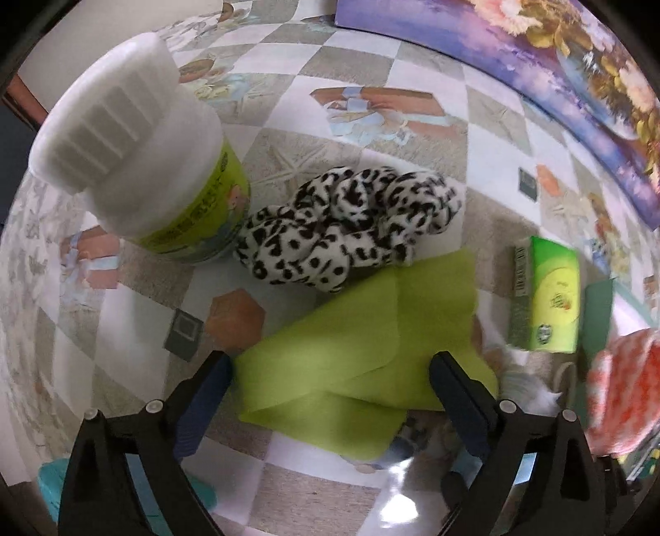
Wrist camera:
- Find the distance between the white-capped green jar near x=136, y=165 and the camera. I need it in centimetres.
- About 4.5 centimeters
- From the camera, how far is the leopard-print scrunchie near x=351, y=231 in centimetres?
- About 9.7 centimeters
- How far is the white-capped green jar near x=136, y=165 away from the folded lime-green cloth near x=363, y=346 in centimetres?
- About 10.4 centimeters
